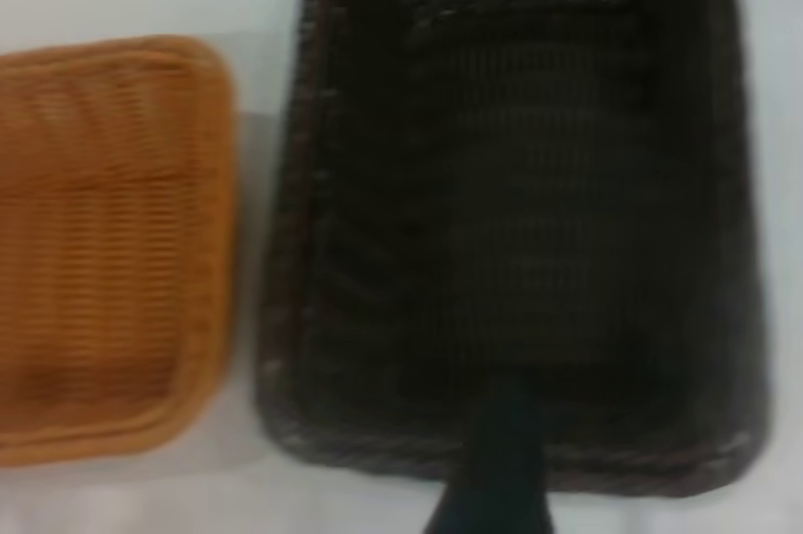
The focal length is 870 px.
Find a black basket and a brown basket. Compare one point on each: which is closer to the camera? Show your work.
Black basket: pixel (532, 209), depth: about 44.3 cm
Brown basket: pixel (90, 252), depth: about 49.7 cm
Comparison: 44.3 < 49.7
Closer: black basket
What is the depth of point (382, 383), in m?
0.41
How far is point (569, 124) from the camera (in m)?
0.46
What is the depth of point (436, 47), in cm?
49.5
